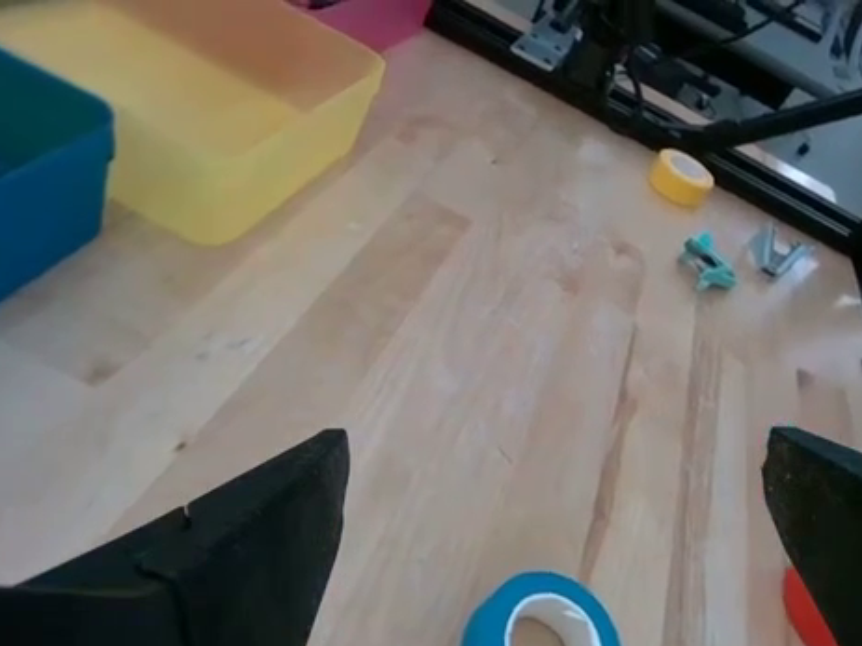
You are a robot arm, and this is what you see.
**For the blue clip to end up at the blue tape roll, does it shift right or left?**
left

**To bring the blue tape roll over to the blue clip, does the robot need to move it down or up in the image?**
up

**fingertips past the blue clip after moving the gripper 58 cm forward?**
Yes

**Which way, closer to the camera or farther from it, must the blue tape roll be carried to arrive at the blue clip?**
farther

